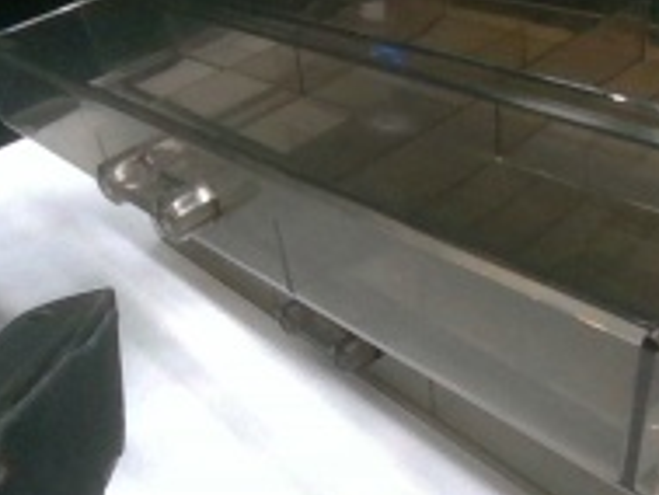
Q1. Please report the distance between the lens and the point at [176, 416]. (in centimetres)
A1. About 22.6 centimetres

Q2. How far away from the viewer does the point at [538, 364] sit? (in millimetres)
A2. About 95 millimetres

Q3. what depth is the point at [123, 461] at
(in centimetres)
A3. About 21.5 centimetres

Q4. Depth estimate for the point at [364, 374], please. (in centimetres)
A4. About 22.1 centimetres

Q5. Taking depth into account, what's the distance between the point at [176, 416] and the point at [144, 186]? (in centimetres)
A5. About 7.7 centimetres

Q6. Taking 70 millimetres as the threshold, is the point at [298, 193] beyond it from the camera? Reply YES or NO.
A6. YES

